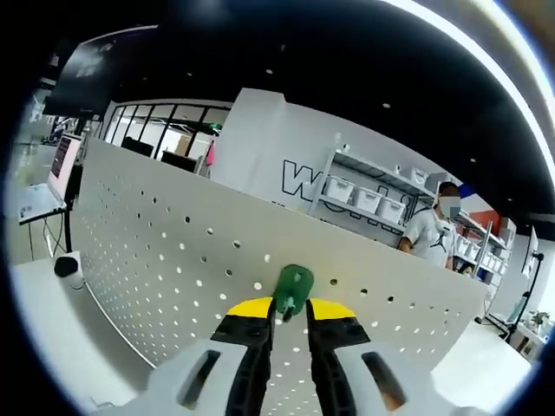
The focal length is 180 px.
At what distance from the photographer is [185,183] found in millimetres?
139

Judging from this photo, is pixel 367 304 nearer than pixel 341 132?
Yes

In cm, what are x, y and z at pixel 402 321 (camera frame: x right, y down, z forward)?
(10.0, 9.5, 11.4)

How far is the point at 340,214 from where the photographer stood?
93.81 inches

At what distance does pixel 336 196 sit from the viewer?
1.93 m

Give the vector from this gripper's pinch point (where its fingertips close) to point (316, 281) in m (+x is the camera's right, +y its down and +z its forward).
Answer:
(0.010, -0.005, -0.003)

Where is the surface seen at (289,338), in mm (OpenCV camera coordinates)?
(2, 109, 131)

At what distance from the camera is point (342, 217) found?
7.815ft

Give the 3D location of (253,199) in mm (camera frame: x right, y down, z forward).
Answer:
(-24, -9, 130)

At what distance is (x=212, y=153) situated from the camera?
239.8cm

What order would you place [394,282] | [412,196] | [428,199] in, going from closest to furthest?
[394,282]
[428,199]
[412,196]

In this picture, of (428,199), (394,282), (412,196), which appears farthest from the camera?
(412,196)

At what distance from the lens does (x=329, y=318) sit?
0.08 meters

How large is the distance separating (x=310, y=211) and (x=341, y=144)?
105.1 centimetres

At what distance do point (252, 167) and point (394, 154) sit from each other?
2.06 m

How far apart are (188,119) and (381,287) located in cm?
441.1

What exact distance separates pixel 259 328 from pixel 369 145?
2.72 metres

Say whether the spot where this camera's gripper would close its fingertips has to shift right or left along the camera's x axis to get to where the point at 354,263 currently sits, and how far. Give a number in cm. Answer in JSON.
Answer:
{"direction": "right", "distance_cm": 3.6}

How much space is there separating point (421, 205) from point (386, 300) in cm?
285.1

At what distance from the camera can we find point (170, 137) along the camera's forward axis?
133.02 inches

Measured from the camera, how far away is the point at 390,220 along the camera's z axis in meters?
1.90

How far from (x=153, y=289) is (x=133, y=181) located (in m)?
0.13

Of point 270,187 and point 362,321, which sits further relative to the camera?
point 270,187

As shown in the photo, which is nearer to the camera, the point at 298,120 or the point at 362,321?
the point at 362,321

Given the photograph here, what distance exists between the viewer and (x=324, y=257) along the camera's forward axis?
123 millimetres

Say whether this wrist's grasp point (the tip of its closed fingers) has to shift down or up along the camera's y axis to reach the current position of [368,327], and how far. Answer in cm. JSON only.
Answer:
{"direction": "down", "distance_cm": 4.0}

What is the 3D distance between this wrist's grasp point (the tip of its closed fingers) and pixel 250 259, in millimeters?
44
